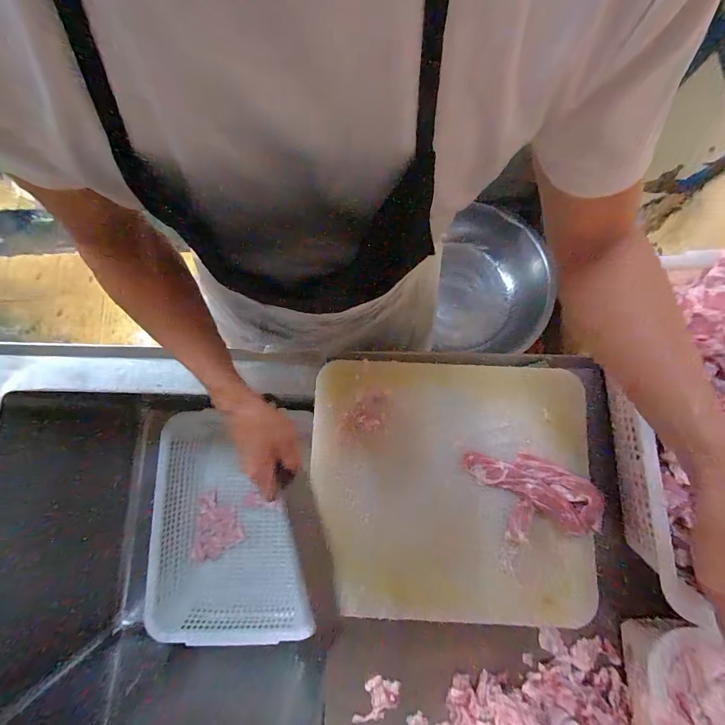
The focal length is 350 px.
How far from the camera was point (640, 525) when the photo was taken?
0.461m

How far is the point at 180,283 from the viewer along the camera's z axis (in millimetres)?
401

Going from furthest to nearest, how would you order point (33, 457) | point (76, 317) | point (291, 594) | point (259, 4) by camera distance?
point (76, 317), point (291, 594), point (33, 457), point (259, 4)

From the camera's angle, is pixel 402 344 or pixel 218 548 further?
pixel 218 548

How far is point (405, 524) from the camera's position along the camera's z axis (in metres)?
0.479

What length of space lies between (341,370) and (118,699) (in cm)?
85.5

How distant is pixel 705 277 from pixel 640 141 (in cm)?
33.4

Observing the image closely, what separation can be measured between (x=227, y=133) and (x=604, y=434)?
62.2cm

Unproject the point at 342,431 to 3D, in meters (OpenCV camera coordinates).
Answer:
(-0.029, 0.100, 0.509)

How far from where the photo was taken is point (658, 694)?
1.271ft

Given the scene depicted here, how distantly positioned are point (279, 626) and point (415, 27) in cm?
91.9

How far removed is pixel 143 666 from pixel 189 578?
24.1cm

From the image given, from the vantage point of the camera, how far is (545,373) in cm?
51.5

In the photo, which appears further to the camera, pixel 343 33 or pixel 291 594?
pixel 291 594

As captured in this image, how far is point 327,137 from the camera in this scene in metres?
0.205

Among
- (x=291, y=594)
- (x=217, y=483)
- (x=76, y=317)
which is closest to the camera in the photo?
(x=291, y=594)

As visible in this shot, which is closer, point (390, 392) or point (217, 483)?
point (390, 392)

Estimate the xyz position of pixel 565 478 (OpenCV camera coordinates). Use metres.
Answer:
(0.275, 0.157, 0.476)

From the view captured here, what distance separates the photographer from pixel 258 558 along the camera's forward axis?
2.626 ft

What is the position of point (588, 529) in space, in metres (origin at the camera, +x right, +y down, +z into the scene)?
(0.295, 0.218, 0.459)

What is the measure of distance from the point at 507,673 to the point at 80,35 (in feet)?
2.393

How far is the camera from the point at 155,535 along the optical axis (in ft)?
2.330

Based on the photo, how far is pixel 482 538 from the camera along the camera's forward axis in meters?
0.473
